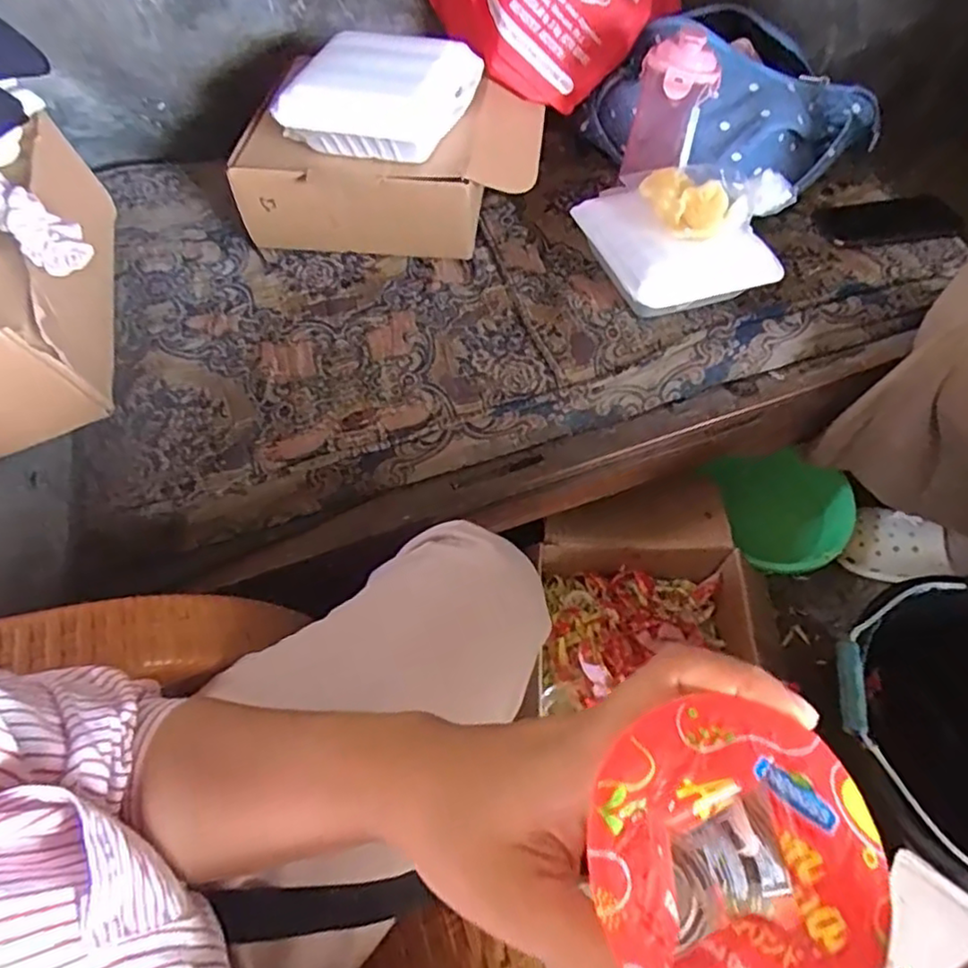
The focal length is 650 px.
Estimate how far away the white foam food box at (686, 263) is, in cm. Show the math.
Edges: (593, 254), (775, 255)
Real size ≈ 19.9 cm
Size in pixels = √((775 − 593)² + (255 − 254)²) = 182 px
Depth = focal length × real size ÷ size in pixels = 650 × 19.9 ÷ 182 = 71.1 cm
